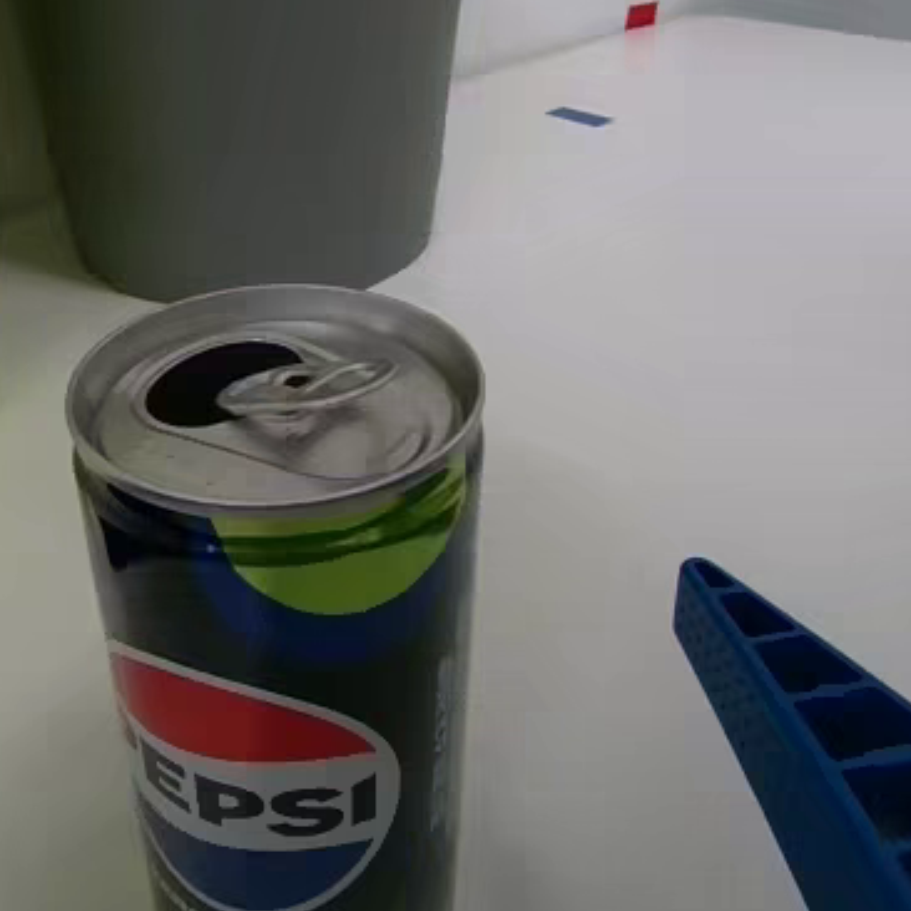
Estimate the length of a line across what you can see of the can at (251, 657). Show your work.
Real size ≈ 4.7 cm
Opposite edges: (110, 657), (466, 657)
Apparent size = 466 - 110 = 356 px
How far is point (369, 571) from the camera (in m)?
0.108
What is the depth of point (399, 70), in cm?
35.0
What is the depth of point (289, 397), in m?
0.121
